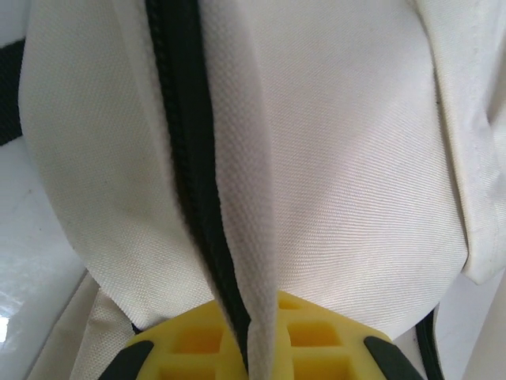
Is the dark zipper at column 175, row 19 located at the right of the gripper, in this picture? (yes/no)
No
